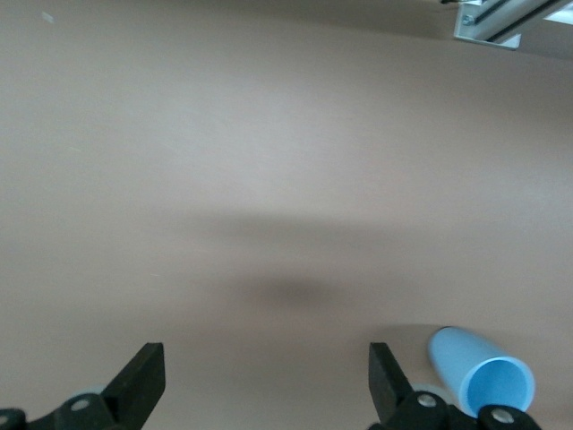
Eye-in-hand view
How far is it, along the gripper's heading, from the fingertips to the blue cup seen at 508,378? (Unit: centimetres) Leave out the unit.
21.0
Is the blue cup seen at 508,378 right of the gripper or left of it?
right
